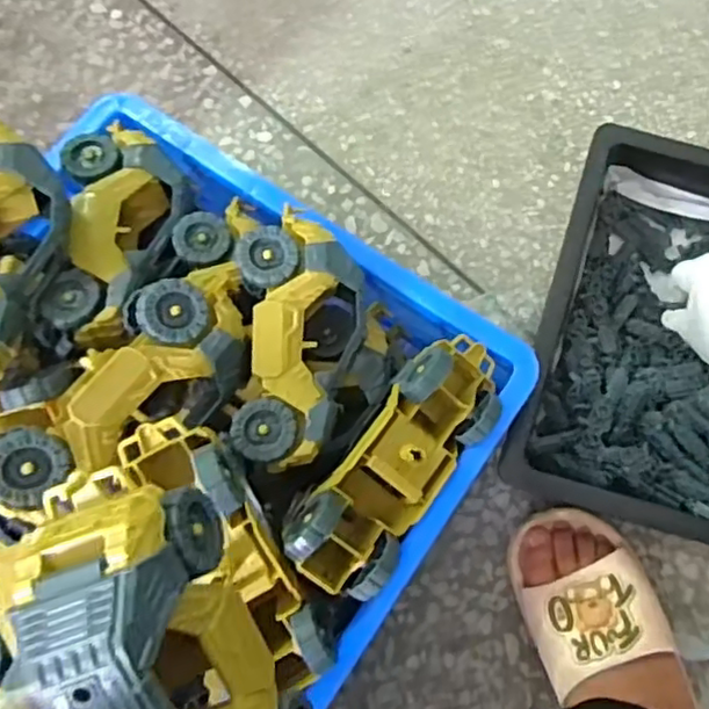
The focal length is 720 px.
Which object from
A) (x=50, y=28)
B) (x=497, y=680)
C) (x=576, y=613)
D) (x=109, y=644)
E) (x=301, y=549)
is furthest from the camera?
(x=50, y=28)

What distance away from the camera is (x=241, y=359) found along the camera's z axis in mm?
479

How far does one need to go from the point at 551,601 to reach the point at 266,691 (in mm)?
252

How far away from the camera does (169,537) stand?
12.55 inches

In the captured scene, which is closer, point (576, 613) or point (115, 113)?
point (576, 613)

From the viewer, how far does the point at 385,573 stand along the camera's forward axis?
0.437 meters

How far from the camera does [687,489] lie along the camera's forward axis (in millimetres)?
512

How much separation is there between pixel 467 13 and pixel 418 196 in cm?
20.8

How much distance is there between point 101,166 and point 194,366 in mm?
179

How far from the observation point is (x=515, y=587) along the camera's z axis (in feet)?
1.835

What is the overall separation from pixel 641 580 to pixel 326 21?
0.589 metres

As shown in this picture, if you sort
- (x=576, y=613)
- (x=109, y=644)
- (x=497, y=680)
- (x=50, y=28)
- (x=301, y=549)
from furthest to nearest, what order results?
(x=50, y=28)
(x=497, y=680)
(x=576, y=613)
(x=301, y=549)
(x=109, y=644)

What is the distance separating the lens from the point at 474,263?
64.0 cm

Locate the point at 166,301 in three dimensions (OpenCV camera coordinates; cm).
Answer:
(-10.3, -3.3, 45.8)

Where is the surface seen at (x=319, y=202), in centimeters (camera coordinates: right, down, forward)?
(-2.4, -14.1, 67.8)

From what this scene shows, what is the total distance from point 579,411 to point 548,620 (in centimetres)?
15.2

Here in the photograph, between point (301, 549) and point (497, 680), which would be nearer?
point (301, 549)

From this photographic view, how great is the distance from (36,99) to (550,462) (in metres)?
0.587

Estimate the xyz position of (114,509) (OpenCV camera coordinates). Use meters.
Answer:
(-0.088, 0.060, 0.318)

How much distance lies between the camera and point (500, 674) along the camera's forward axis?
0.564 m

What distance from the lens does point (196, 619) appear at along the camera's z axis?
0.324 meters

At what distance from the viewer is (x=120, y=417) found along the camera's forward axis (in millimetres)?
452

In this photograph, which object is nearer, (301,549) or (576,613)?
(301,549)
